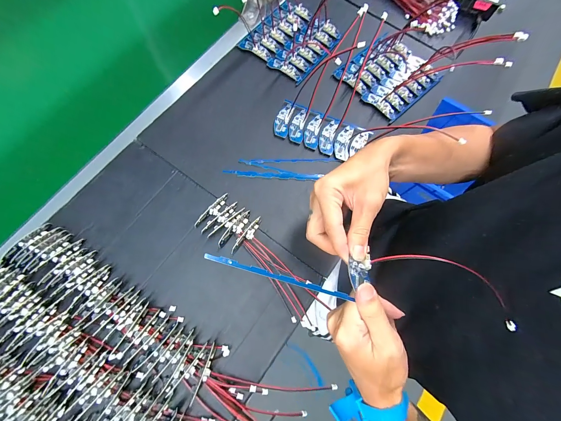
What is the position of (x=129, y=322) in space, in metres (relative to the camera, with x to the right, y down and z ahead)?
(-0.188, 0.139, 0.311)

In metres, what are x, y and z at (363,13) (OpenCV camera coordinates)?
(0.098, -0.233, 0.297)

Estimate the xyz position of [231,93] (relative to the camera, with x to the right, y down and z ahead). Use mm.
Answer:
(-88, -209, 448)

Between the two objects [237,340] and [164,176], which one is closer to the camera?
[237,340]

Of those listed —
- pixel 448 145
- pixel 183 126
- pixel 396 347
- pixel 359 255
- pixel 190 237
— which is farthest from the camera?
pixel 183 126

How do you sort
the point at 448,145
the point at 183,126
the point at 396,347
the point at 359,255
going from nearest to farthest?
the point at 396,347
the point at 359,255
the point at 448,145
the point at 183,126

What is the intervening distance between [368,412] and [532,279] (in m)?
0.193

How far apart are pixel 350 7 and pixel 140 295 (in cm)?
63.8

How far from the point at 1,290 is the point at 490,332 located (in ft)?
1.827

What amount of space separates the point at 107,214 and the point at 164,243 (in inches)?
3.73

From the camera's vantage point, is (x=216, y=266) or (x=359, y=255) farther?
(x=216, y=266)

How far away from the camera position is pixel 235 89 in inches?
17.69

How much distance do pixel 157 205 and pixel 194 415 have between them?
275 millimetres

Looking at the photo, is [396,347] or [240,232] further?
[240,232]

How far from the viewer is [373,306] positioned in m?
0.219

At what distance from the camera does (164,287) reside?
337mm

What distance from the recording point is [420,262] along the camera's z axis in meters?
0.346

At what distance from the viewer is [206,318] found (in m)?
0.332

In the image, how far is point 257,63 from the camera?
0.452m

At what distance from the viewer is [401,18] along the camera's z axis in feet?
1.662

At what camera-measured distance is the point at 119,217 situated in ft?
1.192

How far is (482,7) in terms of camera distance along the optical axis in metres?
0.502

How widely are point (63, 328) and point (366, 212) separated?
385mm
